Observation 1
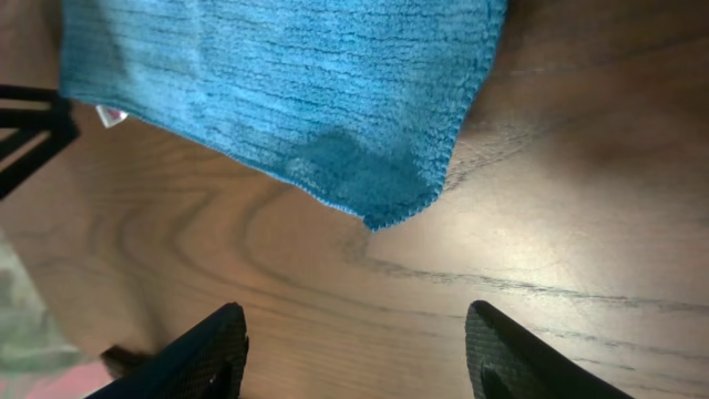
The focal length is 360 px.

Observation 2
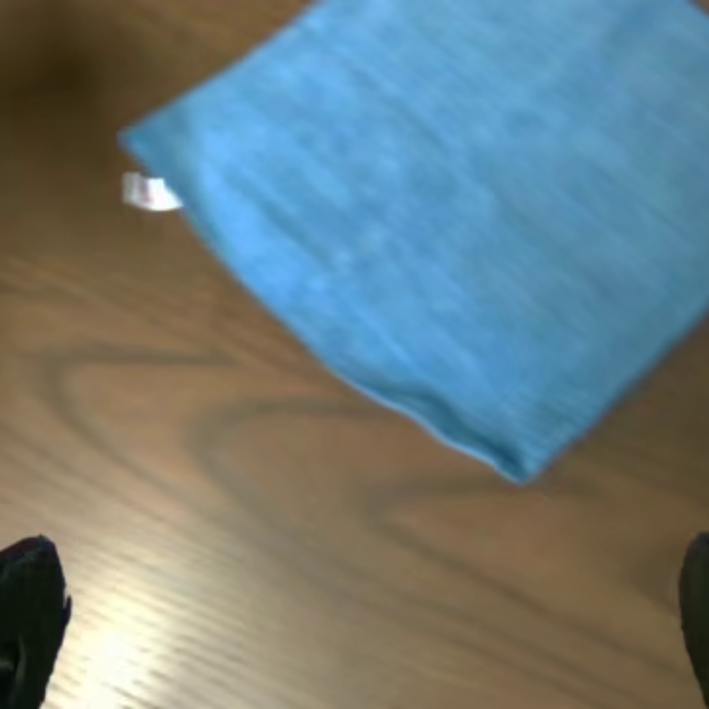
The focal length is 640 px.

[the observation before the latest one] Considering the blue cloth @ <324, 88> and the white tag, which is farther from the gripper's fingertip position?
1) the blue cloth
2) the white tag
2
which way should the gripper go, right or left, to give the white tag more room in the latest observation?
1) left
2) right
2
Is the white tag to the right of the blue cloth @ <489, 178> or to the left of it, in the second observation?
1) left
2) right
1
